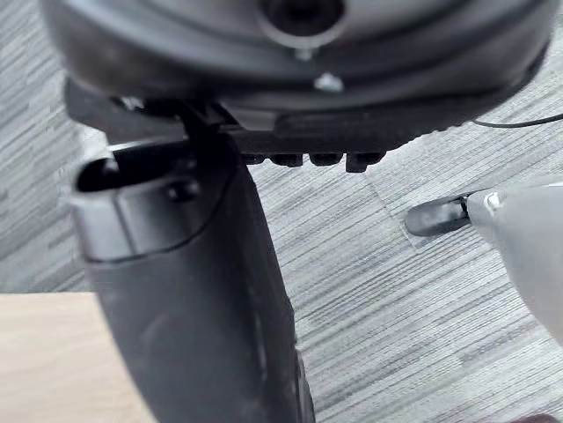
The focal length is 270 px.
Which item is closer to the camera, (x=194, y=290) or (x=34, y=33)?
(x=194, y=290)

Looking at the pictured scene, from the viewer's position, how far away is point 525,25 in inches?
1.51

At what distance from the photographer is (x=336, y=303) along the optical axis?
0.51m

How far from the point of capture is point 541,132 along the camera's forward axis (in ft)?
1.59

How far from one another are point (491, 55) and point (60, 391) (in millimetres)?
482

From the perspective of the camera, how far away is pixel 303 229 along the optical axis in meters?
0.55

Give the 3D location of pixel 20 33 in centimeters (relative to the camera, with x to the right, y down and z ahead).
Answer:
(-101.3, -69.6, 94.5)

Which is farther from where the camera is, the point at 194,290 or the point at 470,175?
the point at 470,175

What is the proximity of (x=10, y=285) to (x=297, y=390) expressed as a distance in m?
0.97

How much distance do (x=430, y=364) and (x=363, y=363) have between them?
114 mm

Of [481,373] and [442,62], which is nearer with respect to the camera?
[442,62]

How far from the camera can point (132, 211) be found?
0.04 metres

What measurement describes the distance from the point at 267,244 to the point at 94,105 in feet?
0.14

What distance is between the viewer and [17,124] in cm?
81.6

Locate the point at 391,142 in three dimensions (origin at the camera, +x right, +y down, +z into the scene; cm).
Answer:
(2.7, -1.9, 6.9)

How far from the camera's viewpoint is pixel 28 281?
66.1 centimetres

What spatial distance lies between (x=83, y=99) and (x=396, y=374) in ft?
1.86

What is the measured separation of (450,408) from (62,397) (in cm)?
57.8

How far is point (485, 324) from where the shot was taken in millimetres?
456

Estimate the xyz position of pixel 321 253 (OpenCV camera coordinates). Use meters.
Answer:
(0.069, 0.075, 0.533)

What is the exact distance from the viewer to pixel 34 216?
2.297 ft

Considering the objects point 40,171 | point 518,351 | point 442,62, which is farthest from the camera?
point 40,171

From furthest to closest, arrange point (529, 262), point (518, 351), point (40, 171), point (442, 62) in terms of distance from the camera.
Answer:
1. point (40, 171)
2. point (518, 351)
3. point (529, 262)
4. point (442, 62)
